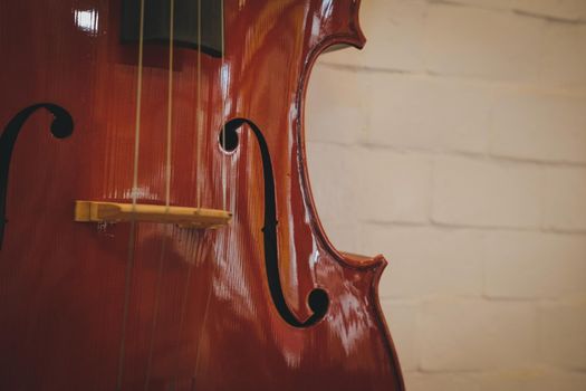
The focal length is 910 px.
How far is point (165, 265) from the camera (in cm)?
51.3
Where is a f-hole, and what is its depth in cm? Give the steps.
Position in the image: (270, 232)
Endpoints: (237, 118), (306, 326)
Apparent size = √((306 − 237)² + (326 − 118)²) = 219 px
Real size ≈ 13.0 cm
Depth = focal length × real size ÷ apparent size = 910 × 13.0 ÷ 219 = 54.0 cm
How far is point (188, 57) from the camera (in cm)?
53.8
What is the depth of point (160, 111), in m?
0.526
